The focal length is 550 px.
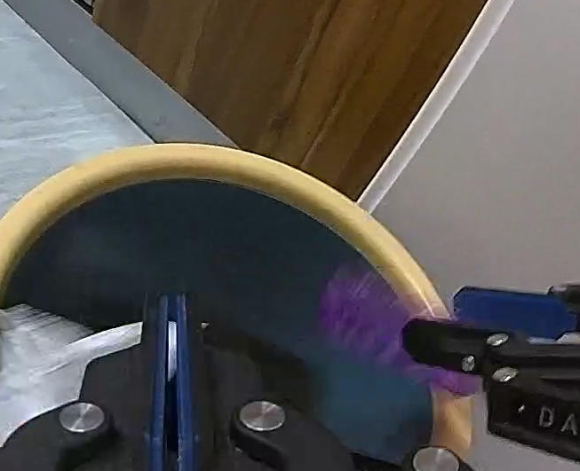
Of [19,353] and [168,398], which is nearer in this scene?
[168,398]

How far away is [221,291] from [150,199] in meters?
0.103

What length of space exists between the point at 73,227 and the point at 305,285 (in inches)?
6.23

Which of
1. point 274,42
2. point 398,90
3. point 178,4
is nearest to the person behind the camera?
point 398,90

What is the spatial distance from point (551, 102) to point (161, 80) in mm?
465

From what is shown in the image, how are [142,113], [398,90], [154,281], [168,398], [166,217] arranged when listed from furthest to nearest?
[142,113], [398,90], [154,281], [166,217], [168,398]

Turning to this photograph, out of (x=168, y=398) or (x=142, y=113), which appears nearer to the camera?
(x=168, y=398)

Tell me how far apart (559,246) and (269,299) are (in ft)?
0.648

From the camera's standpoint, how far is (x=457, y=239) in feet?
1.162

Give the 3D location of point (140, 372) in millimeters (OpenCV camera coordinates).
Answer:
(-25, 25, 92)

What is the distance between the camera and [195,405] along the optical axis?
0.085 metres

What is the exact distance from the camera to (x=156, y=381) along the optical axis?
9.0cm

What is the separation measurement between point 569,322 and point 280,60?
0.386 meters

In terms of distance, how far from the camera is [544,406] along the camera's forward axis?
129 millimetres

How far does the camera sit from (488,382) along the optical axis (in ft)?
0.513

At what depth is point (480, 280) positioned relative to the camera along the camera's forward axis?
14.08 inches

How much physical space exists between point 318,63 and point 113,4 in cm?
29.1

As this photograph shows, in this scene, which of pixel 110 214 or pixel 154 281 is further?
pixel 154 281

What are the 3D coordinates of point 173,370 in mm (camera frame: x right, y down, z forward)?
(-20, 24, 94)

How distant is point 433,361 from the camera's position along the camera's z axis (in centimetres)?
19.7

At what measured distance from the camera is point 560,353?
5.78 inches

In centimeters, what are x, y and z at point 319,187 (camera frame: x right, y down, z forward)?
(1.8, -2.9, 33.5)

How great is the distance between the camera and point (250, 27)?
503 mm
